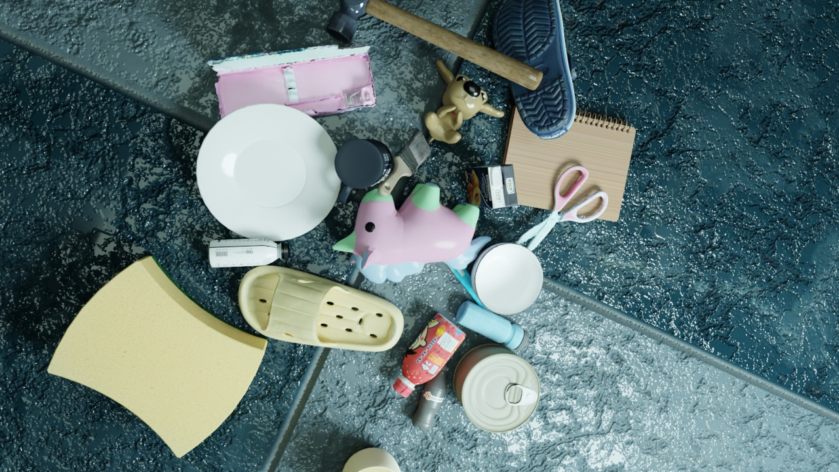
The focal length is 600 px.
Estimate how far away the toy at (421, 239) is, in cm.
91.6
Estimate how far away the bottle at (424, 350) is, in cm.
95.4
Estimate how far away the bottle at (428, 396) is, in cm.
97.5
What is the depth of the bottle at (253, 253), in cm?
90.4
